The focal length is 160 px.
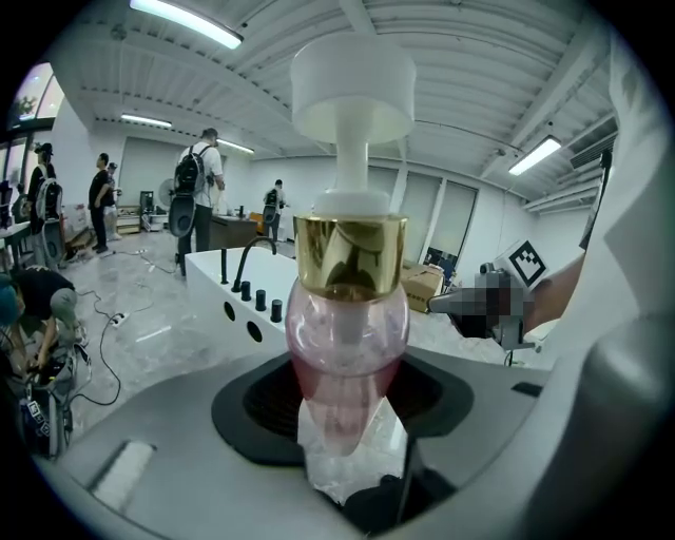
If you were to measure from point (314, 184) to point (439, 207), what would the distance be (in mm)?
3292

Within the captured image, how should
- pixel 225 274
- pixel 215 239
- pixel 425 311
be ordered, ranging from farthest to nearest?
pixel 425 311, pixel 215 239, pixel 225 274

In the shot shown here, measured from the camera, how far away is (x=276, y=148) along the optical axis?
13.094 feet

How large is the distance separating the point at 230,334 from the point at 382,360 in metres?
1.01

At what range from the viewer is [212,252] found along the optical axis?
107.8cm

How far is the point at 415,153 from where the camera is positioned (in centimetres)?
294.0

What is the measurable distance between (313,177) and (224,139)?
2687 millimetres

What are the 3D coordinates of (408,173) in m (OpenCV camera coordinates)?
(1.668, -2.301, 3.342)

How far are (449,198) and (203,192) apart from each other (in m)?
4.46

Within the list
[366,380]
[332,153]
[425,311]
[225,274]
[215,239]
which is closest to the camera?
[366,380]

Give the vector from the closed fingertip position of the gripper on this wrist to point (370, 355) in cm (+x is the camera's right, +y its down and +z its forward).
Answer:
(0.6, -1.3, -4.2)

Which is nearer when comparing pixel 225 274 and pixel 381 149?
pixel 225 274

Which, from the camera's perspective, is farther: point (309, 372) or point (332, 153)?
point (332, 153)

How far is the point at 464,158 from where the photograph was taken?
2322 millimetres

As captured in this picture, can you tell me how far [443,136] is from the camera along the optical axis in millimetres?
1964

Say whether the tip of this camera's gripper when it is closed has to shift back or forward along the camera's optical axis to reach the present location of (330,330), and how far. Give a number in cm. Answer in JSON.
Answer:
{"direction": "back", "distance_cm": 4.2}

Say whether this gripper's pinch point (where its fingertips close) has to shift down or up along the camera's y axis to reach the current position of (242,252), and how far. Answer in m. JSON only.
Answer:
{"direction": "up", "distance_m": 0.193}

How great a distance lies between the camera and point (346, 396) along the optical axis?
7.5cm

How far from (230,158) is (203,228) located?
4.53 m

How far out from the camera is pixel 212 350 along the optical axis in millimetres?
877

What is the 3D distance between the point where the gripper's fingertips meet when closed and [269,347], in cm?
66.8

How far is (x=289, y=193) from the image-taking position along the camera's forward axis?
450.1cm

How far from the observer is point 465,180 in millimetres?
2755

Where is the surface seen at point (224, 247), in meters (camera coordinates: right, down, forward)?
(-1.461, -0.269, 1.752)

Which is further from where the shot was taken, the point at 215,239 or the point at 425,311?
the point at 425,311

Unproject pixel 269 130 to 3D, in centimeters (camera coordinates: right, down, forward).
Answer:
(-171.0, -338.3, 297.3)

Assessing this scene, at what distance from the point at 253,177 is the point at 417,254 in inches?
234.94
